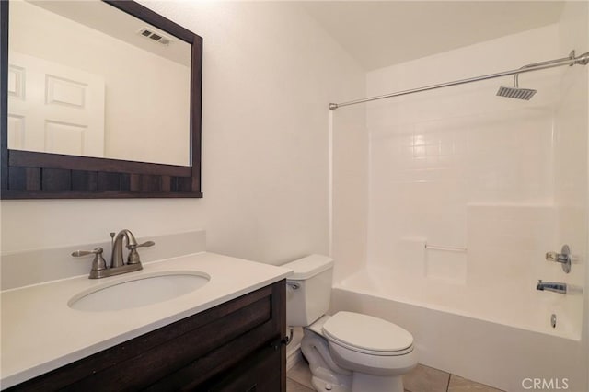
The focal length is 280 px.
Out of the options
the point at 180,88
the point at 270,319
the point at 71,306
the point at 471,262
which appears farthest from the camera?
the point at 471,262

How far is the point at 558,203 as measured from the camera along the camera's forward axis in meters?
1.94

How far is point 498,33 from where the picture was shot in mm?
2156

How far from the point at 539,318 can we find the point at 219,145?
7.90ft

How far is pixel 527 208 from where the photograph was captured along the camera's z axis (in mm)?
2082

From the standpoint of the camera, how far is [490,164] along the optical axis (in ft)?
7.38

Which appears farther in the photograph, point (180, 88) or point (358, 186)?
point (358, 186)

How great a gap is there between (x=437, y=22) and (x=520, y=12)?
0.52 meters

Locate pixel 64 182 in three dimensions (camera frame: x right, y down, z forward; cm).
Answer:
(-69, -4, 84)

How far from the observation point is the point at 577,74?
1.55 metres

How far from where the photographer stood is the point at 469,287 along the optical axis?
226 cm

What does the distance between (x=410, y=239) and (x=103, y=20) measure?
2.55 metres

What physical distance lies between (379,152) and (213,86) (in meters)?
1.89

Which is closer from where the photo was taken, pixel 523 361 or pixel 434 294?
pixel 523 361

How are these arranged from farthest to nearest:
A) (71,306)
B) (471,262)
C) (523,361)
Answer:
(471,262), (523,361), (71,306)

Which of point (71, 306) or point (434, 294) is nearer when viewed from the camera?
point (71, 306)

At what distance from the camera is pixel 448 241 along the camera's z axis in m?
2.39

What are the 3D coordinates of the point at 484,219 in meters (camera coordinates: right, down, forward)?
(1.53, 0.19, 2.23)

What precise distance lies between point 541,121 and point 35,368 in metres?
2.92

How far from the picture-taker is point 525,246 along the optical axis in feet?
6.86

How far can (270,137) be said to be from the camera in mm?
1605

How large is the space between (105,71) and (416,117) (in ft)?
7.95

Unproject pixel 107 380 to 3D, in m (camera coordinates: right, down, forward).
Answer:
(-0.36, 0.35, 0.53)
